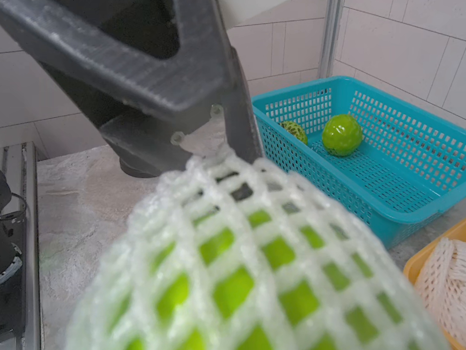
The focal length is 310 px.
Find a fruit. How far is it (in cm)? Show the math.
Pixel: (341, 136)
Edge pixels: (328, 122), (355, 149)
Size in the image = sqrt((355 - 328)^2 + (149 - 122)^2) = 38 px
Real size ≈ 7.1 cm
Depth = focal length * real size / size in the image = 310 * 7.1 / 38 = 57.9 cm
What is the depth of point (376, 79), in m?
0.760
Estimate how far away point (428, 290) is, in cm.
34.0
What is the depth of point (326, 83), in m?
0.643
